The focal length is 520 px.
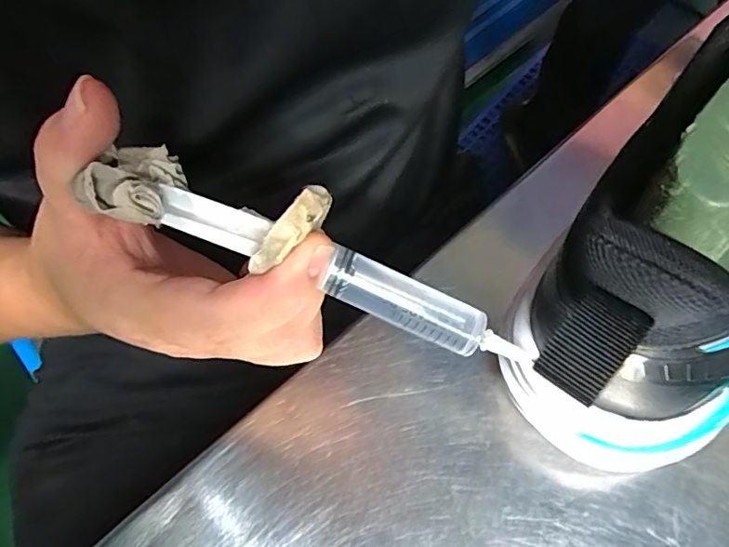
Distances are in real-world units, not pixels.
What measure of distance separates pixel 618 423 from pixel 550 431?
26 mm

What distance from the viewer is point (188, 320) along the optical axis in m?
0.16

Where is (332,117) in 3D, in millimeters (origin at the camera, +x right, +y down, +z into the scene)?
(-17, -81, 269)

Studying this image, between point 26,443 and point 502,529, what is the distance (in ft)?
1.17

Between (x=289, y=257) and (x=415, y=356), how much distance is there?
4.10 inches

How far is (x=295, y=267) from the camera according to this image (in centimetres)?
15.2

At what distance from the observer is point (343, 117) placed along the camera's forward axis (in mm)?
271

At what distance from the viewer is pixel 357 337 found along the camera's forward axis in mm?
244

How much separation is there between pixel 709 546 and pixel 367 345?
0.494 ft

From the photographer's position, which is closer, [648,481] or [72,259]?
[72,259]

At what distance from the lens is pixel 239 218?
0.17 metres

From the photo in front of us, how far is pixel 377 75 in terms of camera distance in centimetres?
27.1

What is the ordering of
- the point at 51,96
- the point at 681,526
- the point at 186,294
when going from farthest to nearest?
the point at 51,96
the point at 681,526
the point at 186,294

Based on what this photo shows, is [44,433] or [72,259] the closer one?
[72,259]

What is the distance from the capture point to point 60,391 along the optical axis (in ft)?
1.33

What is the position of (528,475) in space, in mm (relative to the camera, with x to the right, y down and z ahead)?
(66, 81, 208)

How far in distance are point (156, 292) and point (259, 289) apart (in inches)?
1.45

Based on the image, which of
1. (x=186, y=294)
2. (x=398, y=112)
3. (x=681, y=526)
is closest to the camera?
(x=186, y=294)

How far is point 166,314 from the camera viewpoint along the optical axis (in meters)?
0.16

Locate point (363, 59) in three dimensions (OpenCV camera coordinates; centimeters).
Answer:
(-0.1, -10.8, 26.2)

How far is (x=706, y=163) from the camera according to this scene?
0.404ft

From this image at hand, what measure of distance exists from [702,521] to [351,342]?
0.506 feet
